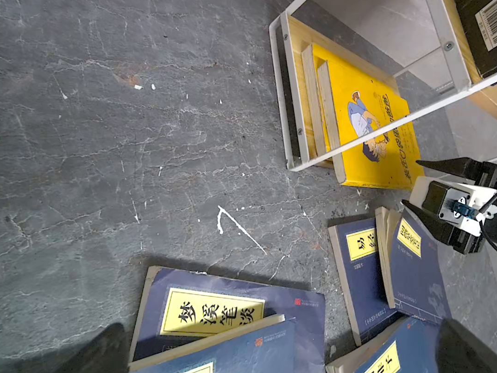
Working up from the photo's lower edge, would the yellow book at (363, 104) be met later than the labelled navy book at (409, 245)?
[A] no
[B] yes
B
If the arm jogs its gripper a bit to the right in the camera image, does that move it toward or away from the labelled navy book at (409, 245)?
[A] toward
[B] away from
A
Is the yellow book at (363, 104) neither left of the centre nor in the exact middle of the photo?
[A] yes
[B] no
A
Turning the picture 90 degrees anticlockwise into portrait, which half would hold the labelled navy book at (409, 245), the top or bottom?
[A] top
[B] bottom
A
